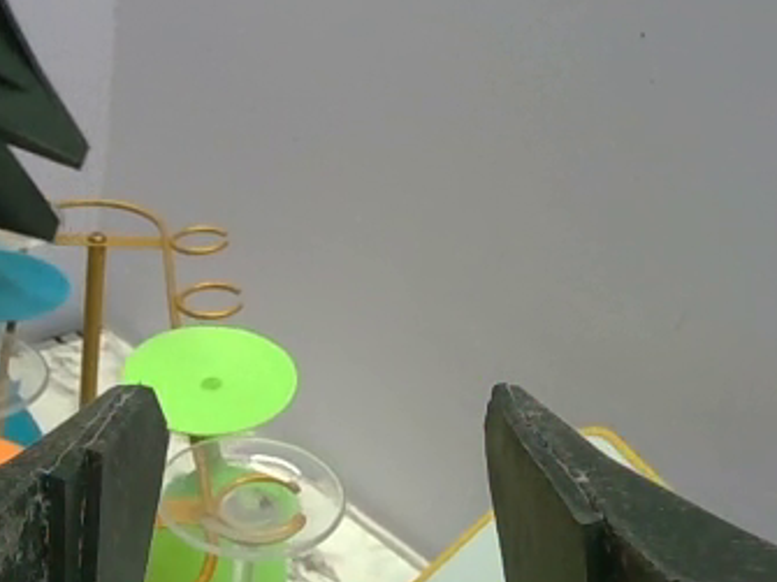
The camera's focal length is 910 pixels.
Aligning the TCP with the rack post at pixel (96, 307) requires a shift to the left.
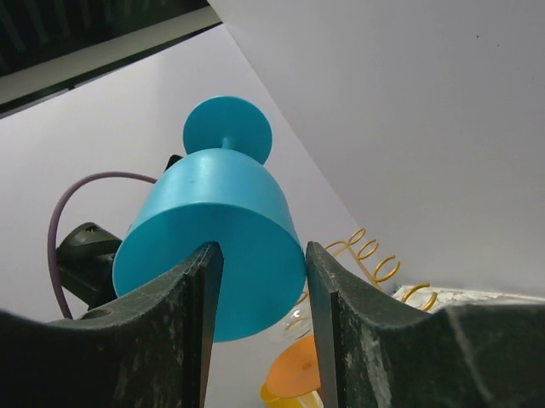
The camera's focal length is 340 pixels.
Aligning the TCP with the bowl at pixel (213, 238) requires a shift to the left.
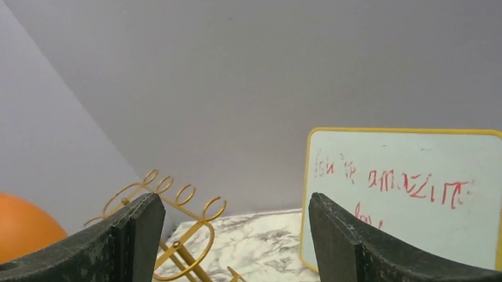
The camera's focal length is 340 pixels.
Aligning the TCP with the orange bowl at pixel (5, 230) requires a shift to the left.
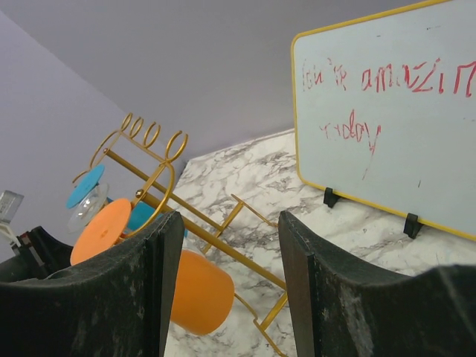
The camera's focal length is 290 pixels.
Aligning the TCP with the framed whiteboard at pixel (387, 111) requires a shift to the right.
